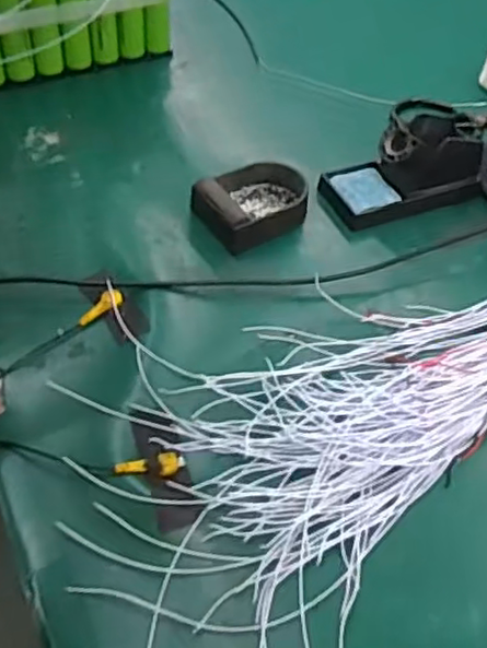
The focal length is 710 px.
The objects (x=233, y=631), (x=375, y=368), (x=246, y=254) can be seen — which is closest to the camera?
(x=233, y=631)

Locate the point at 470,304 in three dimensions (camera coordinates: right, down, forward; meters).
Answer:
(0.187, -0.018, 0.588)

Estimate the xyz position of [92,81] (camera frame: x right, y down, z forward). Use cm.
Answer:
(-18.2, -29.2, 82.0)

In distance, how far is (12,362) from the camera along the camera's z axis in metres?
0.559

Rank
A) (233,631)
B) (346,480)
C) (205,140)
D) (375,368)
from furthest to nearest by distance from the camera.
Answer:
(205,140) → (375,368) → (346,480) → (233,631)

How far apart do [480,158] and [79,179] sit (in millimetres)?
397

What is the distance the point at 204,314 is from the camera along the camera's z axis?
576 millimetres

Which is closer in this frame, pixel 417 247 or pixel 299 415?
pixel 299 415

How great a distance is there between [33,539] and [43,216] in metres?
0.309

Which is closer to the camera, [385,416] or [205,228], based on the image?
[385,416]

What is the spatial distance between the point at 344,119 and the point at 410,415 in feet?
1.329

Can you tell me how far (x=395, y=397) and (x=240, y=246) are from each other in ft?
0.663

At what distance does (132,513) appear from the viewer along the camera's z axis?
0.471 m

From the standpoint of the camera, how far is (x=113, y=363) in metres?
0.550

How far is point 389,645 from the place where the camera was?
1.456 ft

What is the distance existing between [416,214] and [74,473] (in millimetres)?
415

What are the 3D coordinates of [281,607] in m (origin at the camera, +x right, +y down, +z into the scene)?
(0.023, 0.161, 0.446)

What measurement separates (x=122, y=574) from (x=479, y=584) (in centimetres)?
21.9

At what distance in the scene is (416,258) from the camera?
2.047 ft

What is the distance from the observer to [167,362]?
1.816 feet

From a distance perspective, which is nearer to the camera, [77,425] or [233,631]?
[233,631]

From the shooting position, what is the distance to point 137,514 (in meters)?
0.471

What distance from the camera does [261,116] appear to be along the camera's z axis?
30.70 inches
